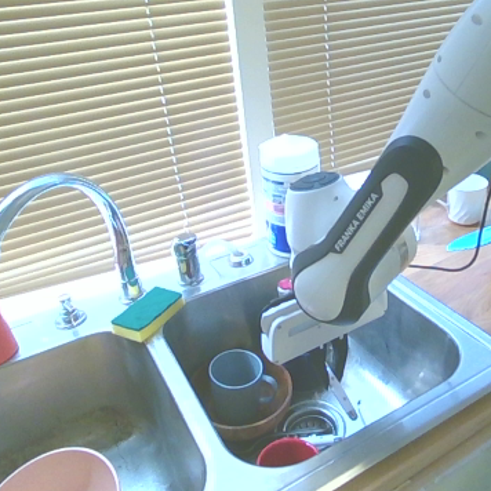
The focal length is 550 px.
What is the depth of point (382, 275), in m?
0.634
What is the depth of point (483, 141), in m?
0.509
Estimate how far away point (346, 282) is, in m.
0.585
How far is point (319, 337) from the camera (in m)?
0.790
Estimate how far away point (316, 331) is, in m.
0.784
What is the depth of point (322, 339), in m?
0.794
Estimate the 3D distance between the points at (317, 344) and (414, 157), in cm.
39.2
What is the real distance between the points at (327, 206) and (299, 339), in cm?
21.2
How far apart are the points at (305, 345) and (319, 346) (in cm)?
3.4
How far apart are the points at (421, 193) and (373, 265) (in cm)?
9.9
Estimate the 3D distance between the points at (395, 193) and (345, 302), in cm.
14.3
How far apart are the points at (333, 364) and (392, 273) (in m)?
0.271
